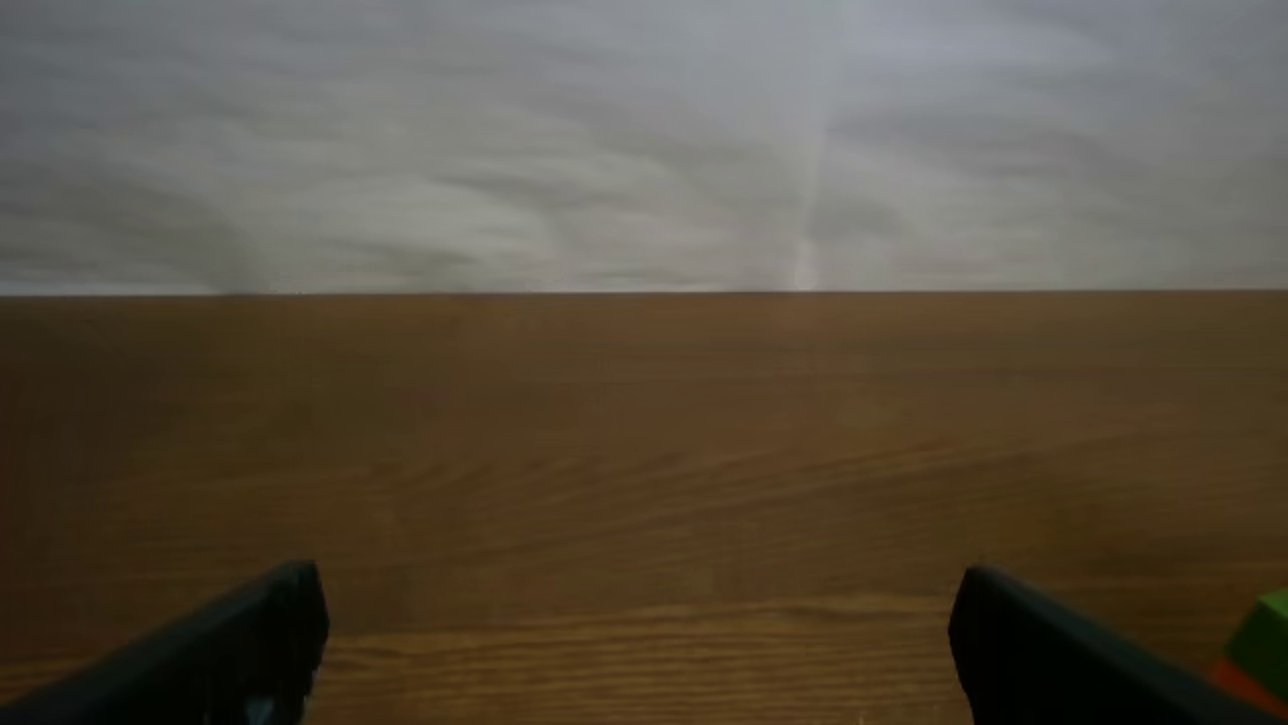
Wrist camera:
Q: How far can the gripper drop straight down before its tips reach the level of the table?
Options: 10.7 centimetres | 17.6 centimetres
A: 17.6 centimetres
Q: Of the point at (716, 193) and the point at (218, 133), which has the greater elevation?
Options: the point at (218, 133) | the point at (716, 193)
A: the point at (218, 133)
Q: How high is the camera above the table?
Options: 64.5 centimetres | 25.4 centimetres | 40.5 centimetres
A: 25.4 centimetres
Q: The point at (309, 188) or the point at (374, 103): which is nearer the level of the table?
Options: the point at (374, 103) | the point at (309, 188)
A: the point at (309, 188)
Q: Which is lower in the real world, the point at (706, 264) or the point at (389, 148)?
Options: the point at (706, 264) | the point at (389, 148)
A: the point at (706, 264)
